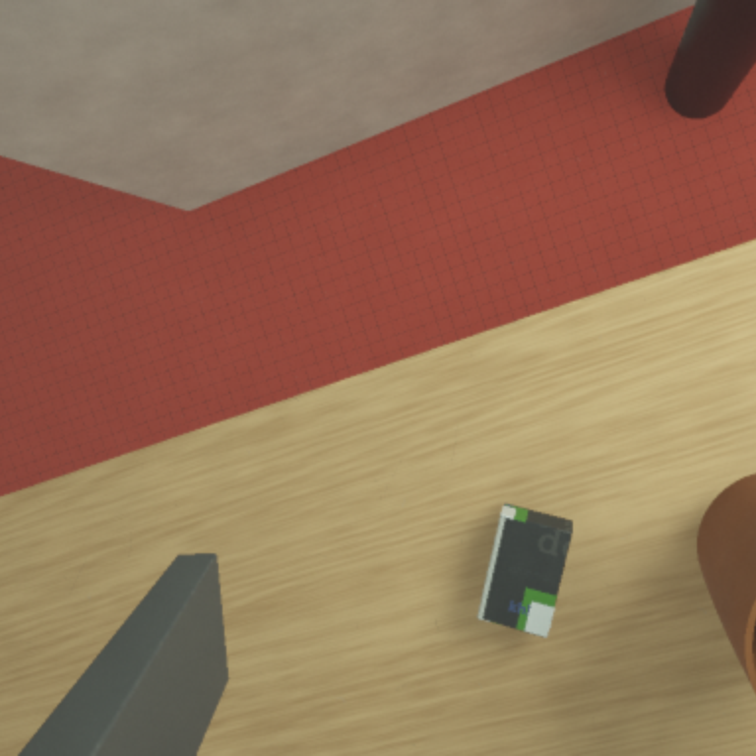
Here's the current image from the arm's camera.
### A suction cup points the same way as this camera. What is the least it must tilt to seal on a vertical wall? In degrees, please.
approx. 74°

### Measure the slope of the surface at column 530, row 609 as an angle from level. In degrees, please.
approx. 0°

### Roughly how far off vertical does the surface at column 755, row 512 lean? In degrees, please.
approx. 1°

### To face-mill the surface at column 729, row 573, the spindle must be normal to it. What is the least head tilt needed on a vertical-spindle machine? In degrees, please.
approx. 89°

